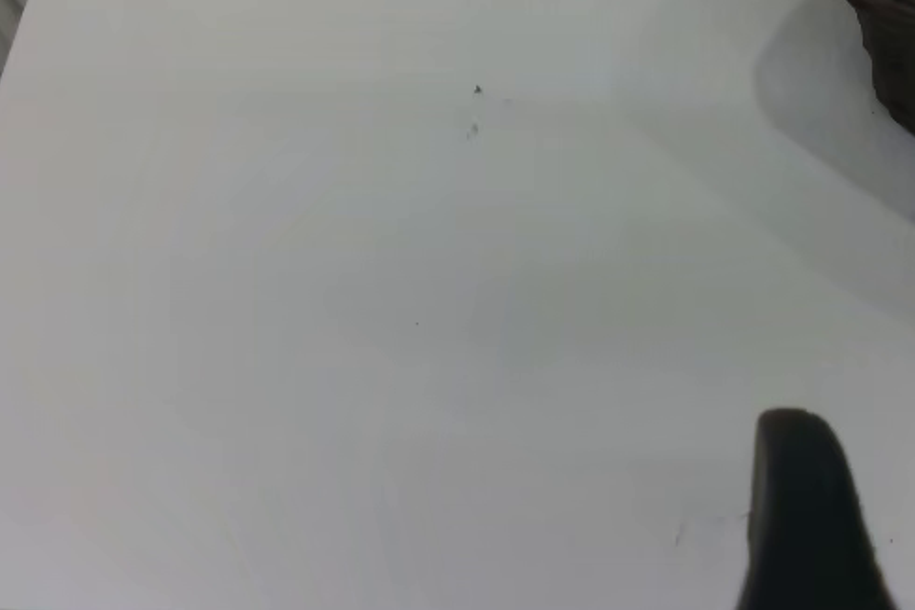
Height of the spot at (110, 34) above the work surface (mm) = 0
